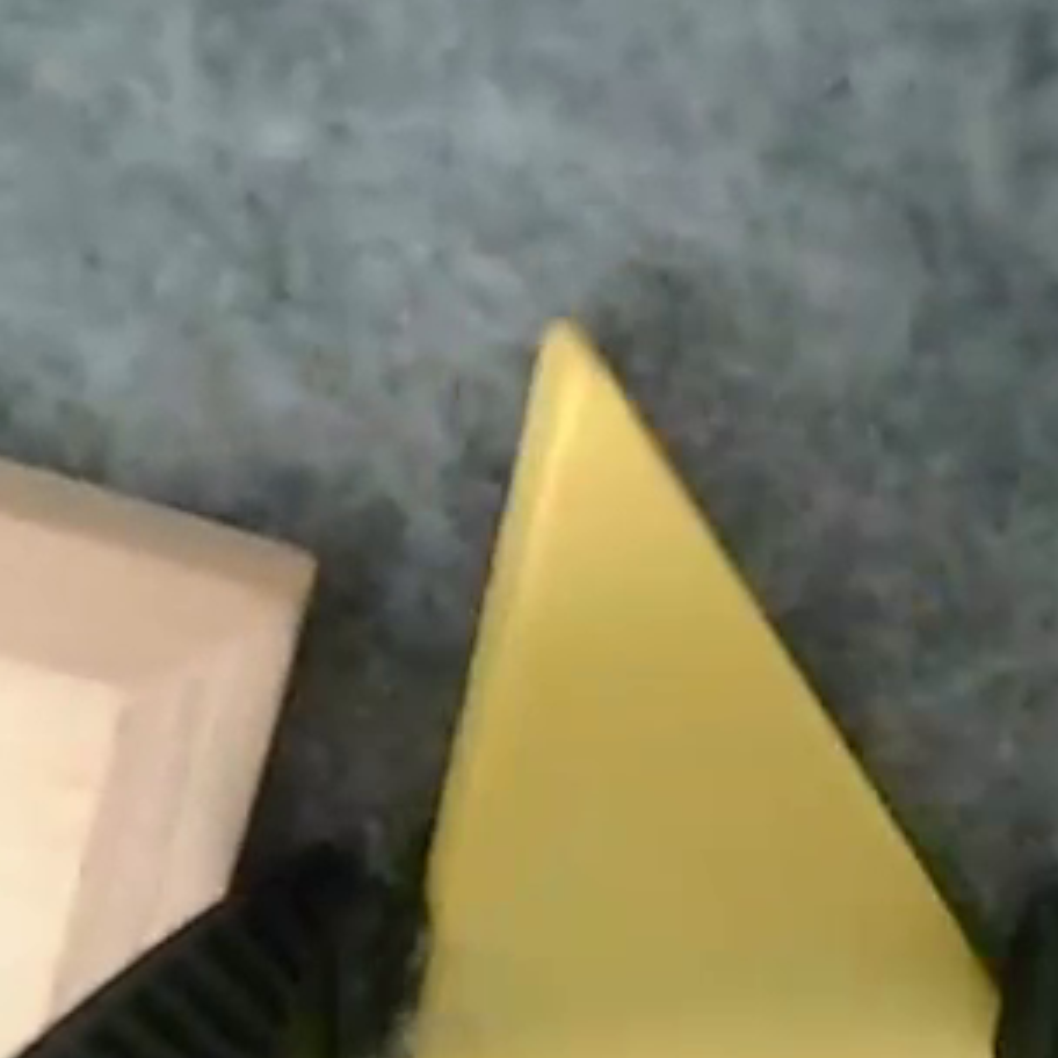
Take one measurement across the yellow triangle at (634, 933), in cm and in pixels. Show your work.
Actual span ≈ 4.2 cm
Edge pixels: (429, 889), (990, 1011)
Apparent span = √((990 - 429)² + (1011 - 889)²) = 574 px
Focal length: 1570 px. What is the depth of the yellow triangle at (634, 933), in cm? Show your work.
Distance = focal length × actual span / apparent span = 1570 × 4.2 / 574 = 11.5 cm
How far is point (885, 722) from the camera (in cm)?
11.2
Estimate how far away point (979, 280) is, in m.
0.101
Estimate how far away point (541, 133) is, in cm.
9.8
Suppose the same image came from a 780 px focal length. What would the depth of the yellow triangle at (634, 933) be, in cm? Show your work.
Distance = focal length × actual span / apparent span = 780 × 4.2 / 574 = 5.7 cm
